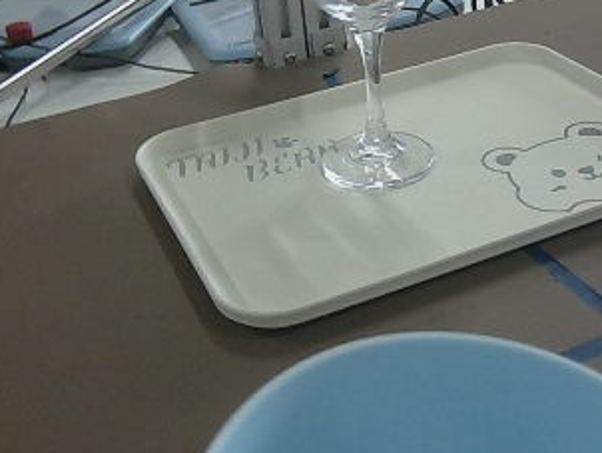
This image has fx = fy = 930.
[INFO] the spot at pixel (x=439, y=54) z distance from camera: 68.5 centimeters
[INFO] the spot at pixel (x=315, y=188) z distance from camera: 52.9 centimeters
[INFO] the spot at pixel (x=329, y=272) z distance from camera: 46.2 centimeters
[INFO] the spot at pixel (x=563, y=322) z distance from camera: 43.8 centimeters
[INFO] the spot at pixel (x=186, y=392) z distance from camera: 39.5 centimeters
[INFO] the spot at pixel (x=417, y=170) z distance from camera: 54.6 centimeters
